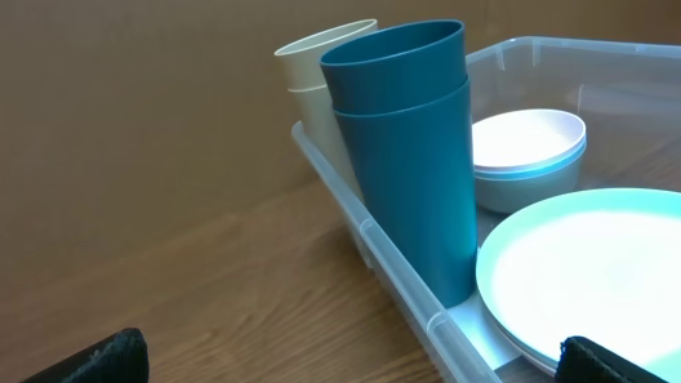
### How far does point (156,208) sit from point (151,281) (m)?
Approx. 0.124 metres.

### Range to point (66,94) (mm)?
Approx. 517 millimetres.

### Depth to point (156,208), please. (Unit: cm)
Approx. 59.8 centimetres.

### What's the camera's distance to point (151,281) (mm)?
Approx. 514 millimetres.

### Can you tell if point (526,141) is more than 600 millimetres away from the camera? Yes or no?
No.

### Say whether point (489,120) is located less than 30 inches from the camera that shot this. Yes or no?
Yes.

